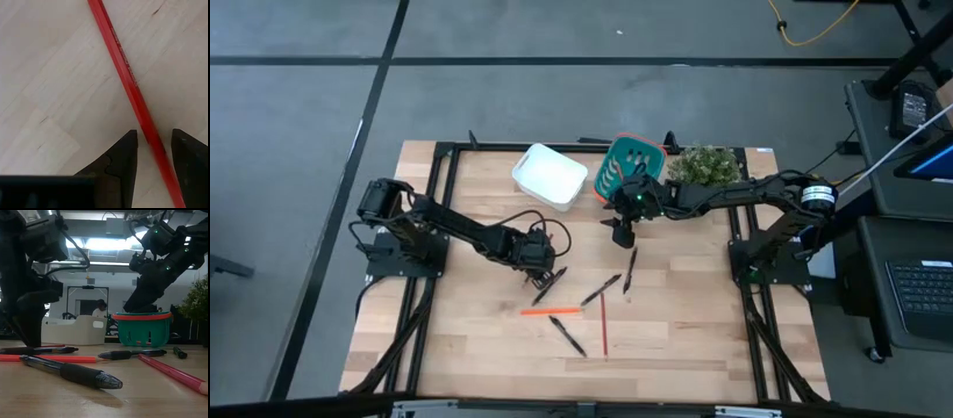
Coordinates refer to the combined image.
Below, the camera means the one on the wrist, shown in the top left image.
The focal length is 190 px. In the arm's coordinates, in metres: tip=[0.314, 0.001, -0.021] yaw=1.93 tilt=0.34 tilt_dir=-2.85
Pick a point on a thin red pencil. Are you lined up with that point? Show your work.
Thin red pencil: at (126, 75)
Going straight down, the gripper lands at: (150, 138)
Offset right in the image ≈ -0.014 m
Offset up in the image ≈ 0.035 m
Image right, in the arm's axes = (cos(yaw), sin(yaw)) = (cos(1.93), sin(1.93)) = (-0.352, 0.936)
Image up, in the arm's axes = (-sin(yaw), cos(yaw)) = (-0.936, -0.352)
Move = offset right * image right + offset up * image up = -0.014 * (-0.352, 0.936) + 0.035 * (-0.936, -0.352) = (-0.028, -0.025) m
Goal = tip + move = (0.314, 0.001) + (-0.028, -0.025) = (0.286, -0.024) m
Distance to move = sqrt((-0.028)^2 + (-0.025)^2) = 0.038 m
Lined up (within 0.02 m)? 0.038 >= 0.02, so no
